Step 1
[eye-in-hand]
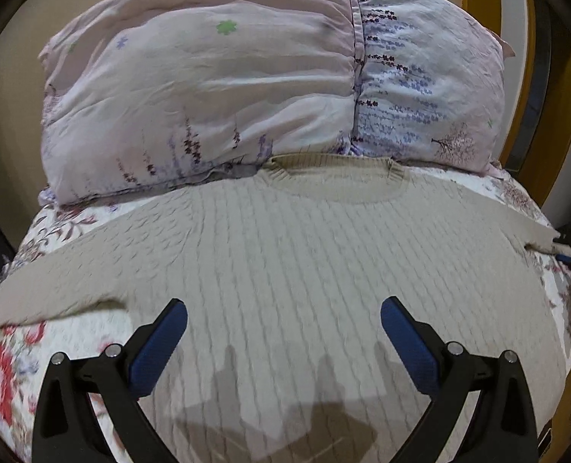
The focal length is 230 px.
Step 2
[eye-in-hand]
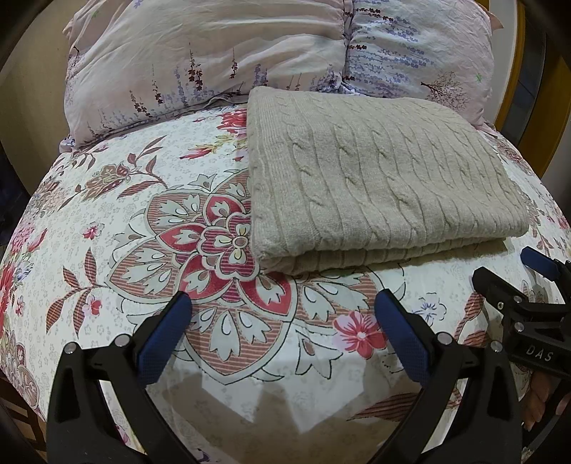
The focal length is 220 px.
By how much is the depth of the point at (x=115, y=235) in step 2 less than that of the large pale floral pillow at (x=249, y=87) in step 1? 94 mm
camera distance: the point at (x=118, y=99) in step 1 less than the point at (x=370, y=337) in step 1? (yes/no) No
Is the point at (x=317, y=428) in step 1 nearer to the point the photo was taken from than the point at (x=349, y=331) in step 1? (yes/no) Yes
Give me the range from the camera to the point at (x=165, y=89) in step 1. Roughly 207 mm
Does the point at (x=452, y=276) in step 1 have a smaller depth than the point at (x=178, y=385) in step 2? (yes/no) No
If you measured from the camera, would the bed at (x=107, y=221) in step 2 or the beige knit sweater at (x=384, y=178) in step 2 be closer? The beige knit sweater
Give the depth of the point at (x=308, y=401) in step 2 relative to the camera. Roughly 83 mm
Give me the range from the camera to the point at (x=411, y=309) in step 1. Roughly 178 mm
